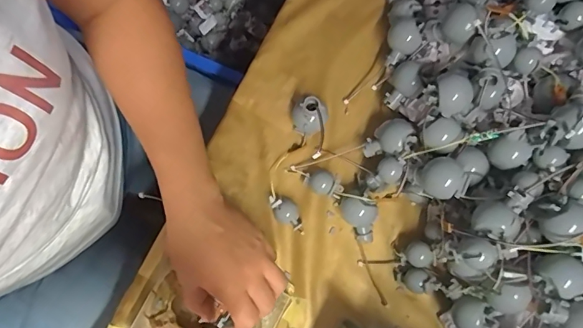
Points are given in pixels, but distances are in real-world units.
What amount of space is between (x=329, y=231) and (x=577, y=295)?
0.712 ft

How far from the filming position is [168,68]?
37.1 centimetres

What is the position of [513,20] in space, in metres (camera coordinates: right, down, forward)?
(0.200, -0.129, 0.400)

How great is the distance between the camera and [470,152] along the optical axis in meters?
0.415

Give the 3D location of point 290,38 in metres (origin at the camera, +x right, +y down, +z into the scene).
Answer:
(-0.001, -0.138, 0.490)

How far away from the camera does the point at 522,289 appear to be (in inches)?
14.39

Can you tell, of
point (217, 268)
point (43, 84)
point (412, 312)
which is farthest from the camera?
point (412, 312)

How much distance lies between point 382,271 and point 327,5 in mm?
304

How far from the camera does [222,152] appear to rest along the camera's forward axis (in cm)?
46.2

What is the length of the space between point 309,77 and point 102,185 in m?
0.241

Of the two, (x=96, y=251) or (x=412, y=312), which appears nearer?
(x=412, y=312)

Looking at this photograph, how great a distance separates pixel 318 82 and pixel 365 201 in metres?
0.142

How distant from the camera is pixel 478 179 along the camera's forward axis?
1.340ft

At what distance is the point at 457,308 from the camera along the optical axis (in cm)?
41.5

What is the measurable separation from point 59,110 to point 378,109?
321mm

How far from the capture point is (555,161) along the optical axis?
379 millimetres

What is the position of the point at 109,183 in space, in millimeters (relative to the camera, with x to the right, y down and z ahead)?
(-186, 20, 454)

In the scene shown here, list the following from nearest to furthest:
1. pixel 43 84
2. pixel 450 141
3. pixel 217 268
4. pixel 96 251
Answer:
pixel 43 84 → pixel 217 268 → pixel 450 141 → pixel 96 251

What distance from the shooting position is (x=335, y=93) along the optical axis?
484 millimetres

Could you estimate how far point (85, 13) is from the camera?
34.4 centimetres

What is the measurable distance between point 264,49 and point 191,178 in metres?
0.193

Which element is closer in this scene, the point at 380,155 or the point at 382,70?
the point at 380,155

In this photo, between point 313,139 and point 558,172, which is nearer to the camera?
point 558,172
